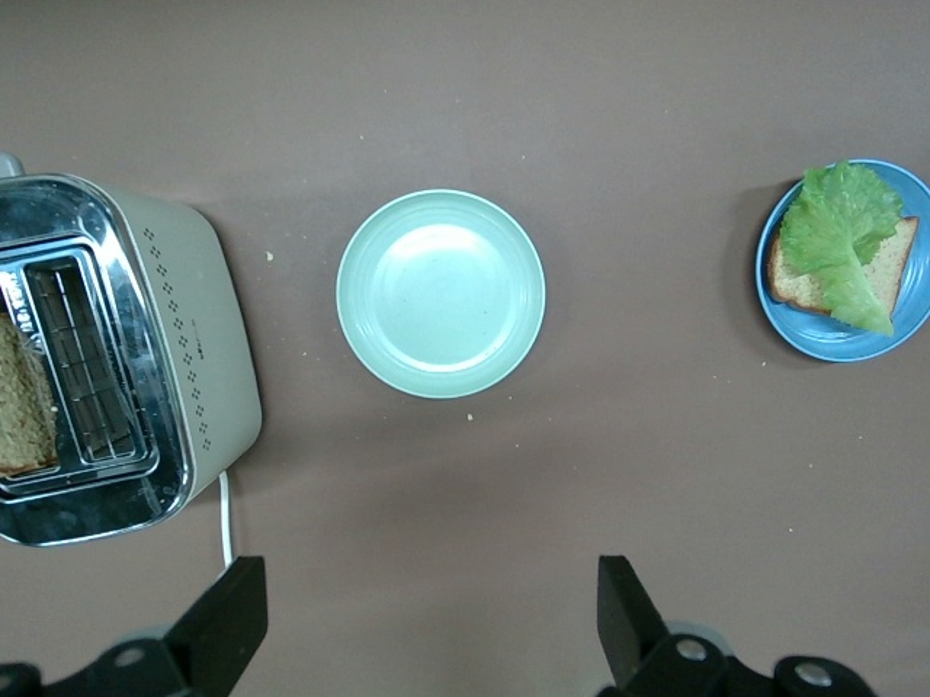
Which way is the toaster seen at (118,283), left or right of the gripper jaws?
Options: right | left
Answer:
left
Do the fingers need to come up or go down in the wrist cam's view to aim at the blue plate seen at (441,286)?
Options: up | down
Answer:
up
Given the gripper's current pointing direction, how far ahead of the fingertips is the toaster?
Options: 61 cm | 21 cm | 103 cm | 36 cm
Answer:
21 cm
In the gripper's own coordinates, how far up or down is the toaster from its approach axis?
Options: down by 9 cm | up by 9 cm
Answer:
up by 9 cm
How far away from the viewer does the blue plate seen at (441,286) sit?
Options: 55 cm | 249 cm | 117 cm | 26 cm
Answer:
55 cm
